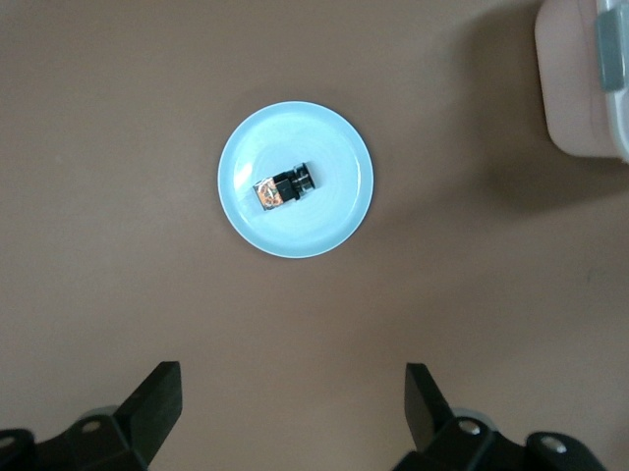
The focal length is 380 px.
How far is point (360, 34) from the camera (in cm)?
44.6
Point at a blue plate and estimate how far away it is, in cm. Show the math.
Position in the image: (287, 134)
Edges: (295, 102), (295, 257)
Apparent size = 257 - 102 = 155 px
True size: about 18.6 cm
Distance = focal length * true size / apparent size = 380 * 18.6 / 155 = 45.6 cm
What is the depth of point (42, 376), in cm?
51.1
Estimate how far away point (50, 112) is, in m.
0.45
